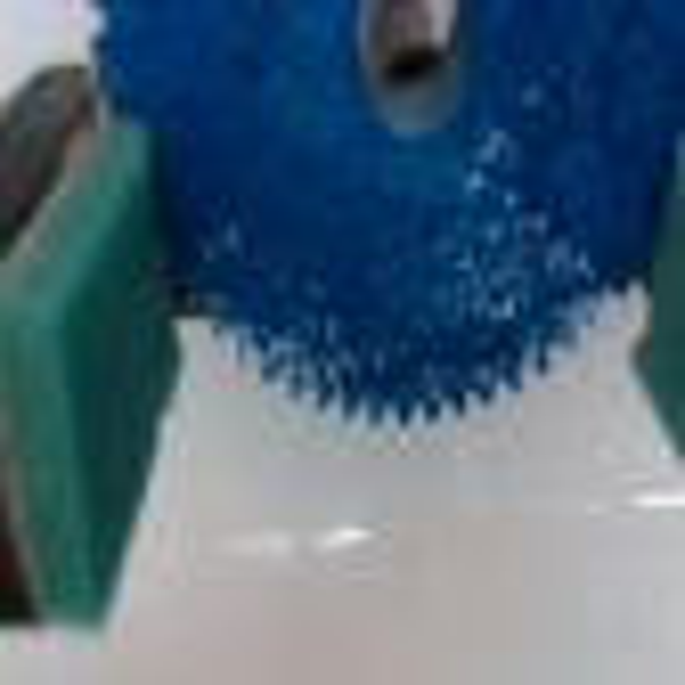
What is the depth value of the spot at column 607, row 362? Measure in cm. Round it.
Estimated at 30 centimeters.
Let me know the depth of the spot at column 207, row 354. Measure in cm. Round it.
It's roughly 28 centimeters from the lens.
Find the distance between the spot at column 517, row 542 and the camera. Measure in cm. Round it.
The camera is 32 centimeters from the spot at column 517, row 542.
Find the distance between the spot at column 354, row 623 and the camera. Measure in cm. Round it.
Around 34 centimeters.
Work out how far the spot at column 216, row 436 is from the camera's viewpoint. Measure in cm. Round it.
That's 29 centimeters.
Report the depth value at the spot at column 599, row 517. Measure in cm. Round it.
The camera is 32 centimeters from the spot at column 599, row 517.
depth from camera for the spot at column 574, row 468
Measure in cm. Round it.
I'd estimate 31 centimeters.
